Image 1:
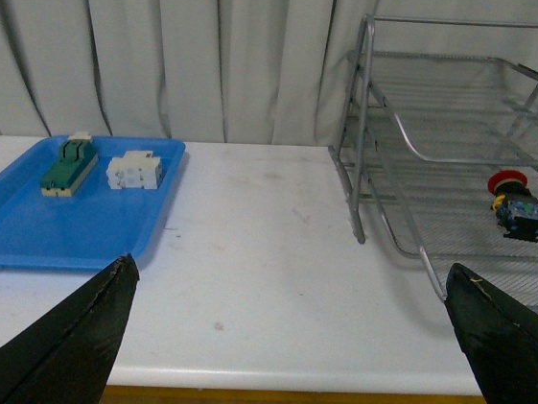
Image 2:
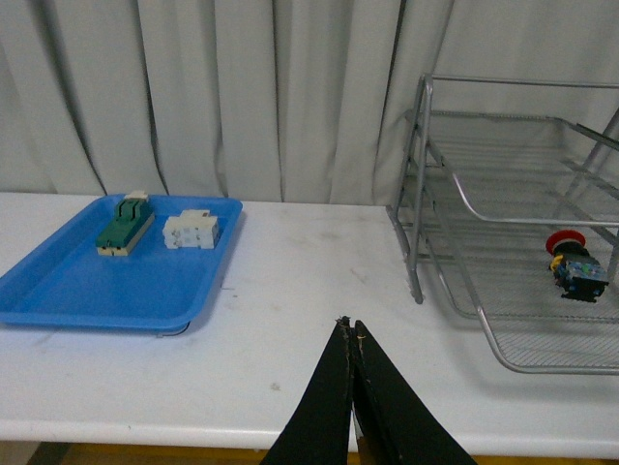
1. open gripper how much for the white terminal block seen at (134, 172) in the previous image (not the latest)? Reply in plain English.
Best guess: 0.085 metres.
